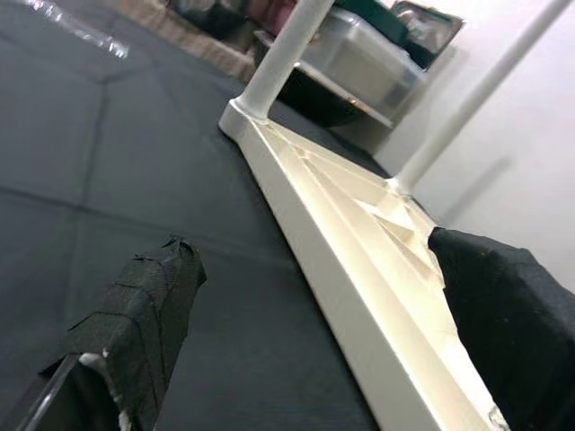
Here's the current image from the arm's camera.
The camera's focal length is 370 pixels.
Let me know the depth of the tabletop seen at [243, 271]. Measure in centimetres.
24.7 centimetres
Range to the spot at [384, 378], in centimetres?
20.3 centimetres
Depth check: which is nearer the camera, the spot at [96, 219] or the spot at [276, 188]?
the spot at [96, 219]
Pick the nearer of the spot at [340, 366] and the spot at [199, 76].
the spot at [340, 366]
